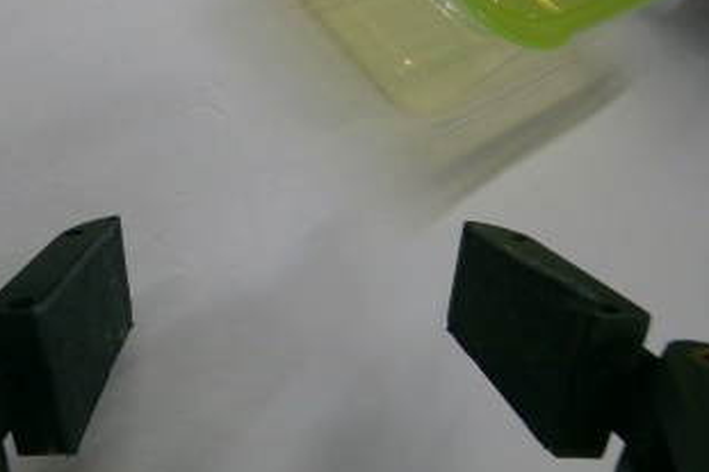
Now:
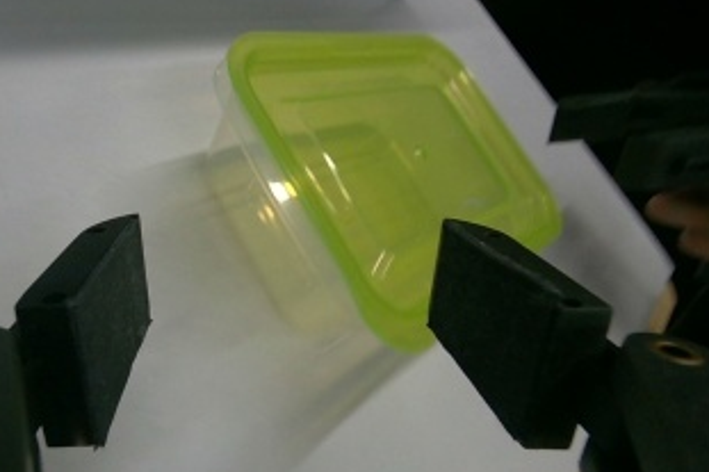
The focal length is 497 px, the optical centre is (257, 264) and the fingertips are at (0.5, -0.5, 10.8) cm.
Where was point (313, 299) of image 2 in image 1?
[438, 79]
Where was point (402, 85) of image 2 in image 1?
out of view
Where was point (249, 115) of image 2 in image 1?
out of view
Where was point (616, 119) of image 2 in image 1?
out of view
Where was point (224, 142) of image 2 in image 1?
out of view
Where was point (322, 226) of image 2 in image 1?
out of view
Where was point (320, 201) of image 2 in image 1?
out of view
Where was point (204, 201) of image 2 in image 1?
[296, 6]
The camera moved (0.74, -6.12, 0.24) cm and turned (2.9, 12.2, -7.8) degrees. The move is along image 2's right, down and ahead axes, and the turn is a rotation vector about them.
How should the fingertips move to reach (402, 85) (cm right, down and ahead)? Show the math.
Same point in image 1: out of view, so can't triangulate
Depth ≈ 22.6 cm
Right of the camera = (x − centre x) × depth / focal length = (402 − 257) × 22.6 / 497 = 6.6 cm
Down from the camera = (y − centre y) × depth / focal length = (85 − 264) × 22.6 / 497 = -8.1 cm
From the fingertips = (right, down, depth) − fingertips = (6.6, -8.1, 22.6) − (0.5, -0.5, 10.8) = (6.1, -7.6, 11.8) cm
Between the fingers? no
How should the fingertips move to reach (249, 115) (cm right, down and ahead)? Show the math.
Same point in image 1: out of view, so can't triangulate
Depth ≈ 15.3 cm
Right of the camera = (x − centre x) × depth / focal length = (249 − 257) × 15.3 / 497 = -0.2 cm
Down from the camera = (y − centre y) × depth / focal length = (115 − 264) × 15.3 / 497 = -4.6 cm
From the fingertips = (right, down, depth) − fingertips = (-0.2, -4.6, 15.3) − (0.5, -0.5, 10.8) = (-0.7, -4.1, 4.5) cm
Between the fingers? no
